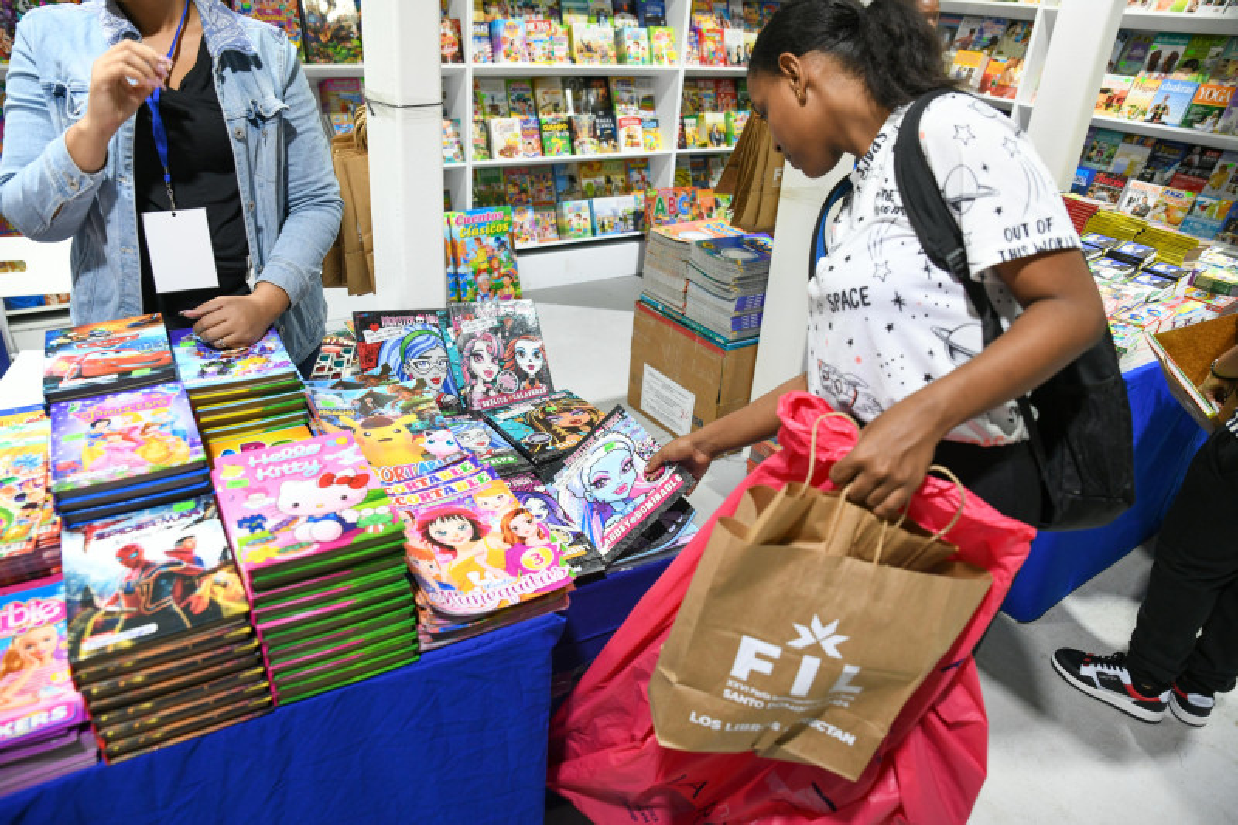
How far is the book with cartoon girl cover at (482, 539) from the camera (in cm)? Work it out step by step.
Edge pixels: (411, 573), (555, 536)
Physical size ≈ 23.2 cm
Size in pixels = √((555 − 411)² + (573 − 536)²) = 149 px
Focal length ≈ 780 px
Distance = focal length × physical size / size in pixels = 780 × 23.2 / 149 = 121.4 cm
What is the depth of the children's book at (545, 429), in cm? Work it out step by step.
Edge pixels: (485, 414), (606, 414)
Physical size ≈ 28.7 cm
Size in pixels = 606 − 485 = 121 px
Distance = focal length × physical size / size in pixels = 780 × 28.7 / 121 = 185.0 cm
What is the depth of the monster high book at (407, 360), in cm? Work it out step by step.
Edge pixels: (353, 313), (462, 411)
Physical size ≈ 34.4 cm
Size in pixels = √((462 − 353)² + (411 − 313)²) = 147 px
Distance = focal length × physical size / size in pixels = 780 × 34.4 / 147 = 182.5 cm
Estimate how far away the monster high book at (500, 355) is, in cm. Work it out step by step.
Edge pixels: (484, 302), (506, 405)
Physical size ≈ 26.4 cm
Size in pixels = √((506 − 484)² + (405 − 302)²) = 105 px
Distance = focal length × physical size / size in pixels = 780 × 26.4 / 105 = 196.1 cm
